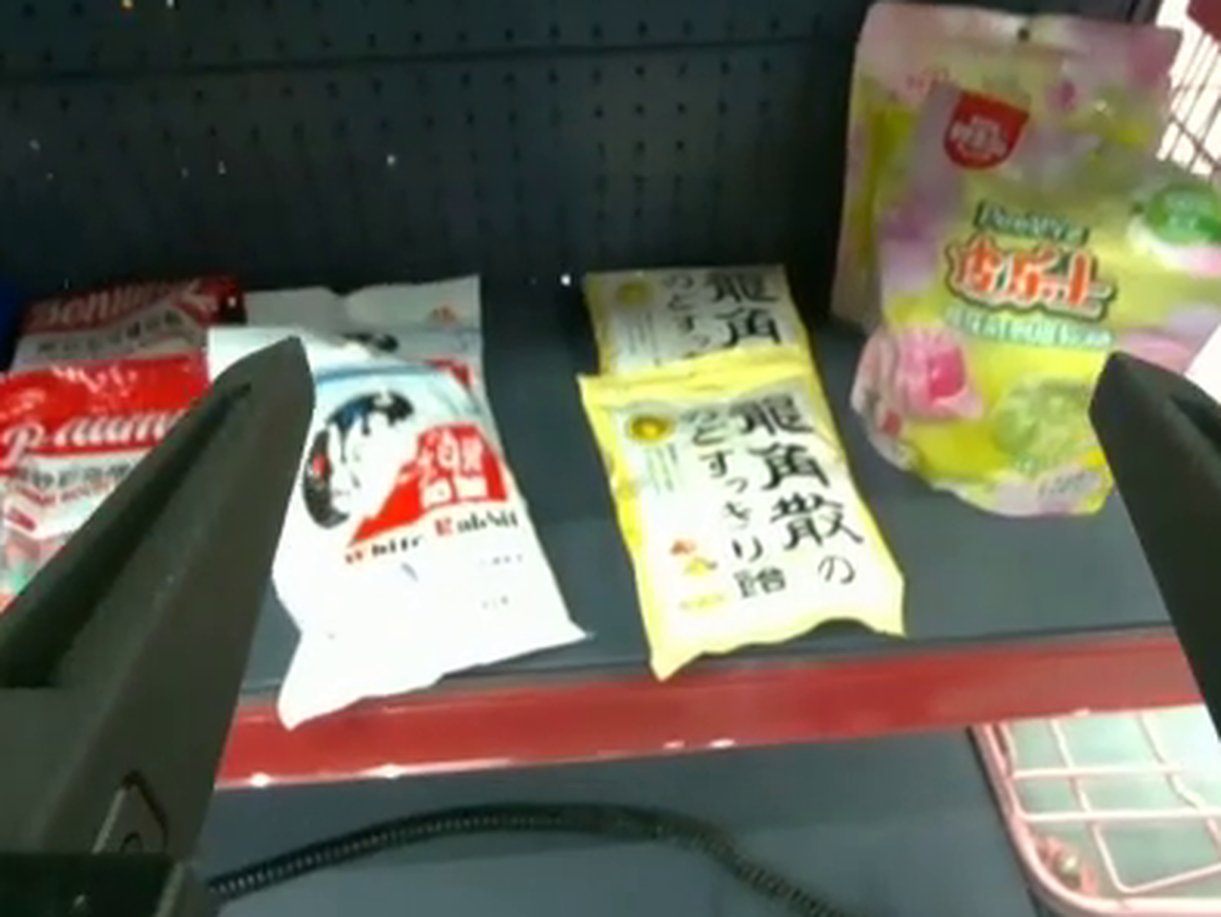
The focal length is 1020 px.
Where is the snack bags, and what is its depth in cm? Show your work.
Location: (729, 472)
Edges: (624, 536), (849, 478)
Apparent size = √((849 − 624)² + (536 − 478)²) = 232 px
Real size ≈ 11.3 cm
Depth = focal length × real size ÷ apparent size = 1020 × 11.3 ÷ 232 = 49.7 cm
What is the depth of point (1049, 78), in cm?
48.8
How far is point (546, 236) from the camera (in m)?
0.584
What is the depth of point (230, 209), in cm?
55.0
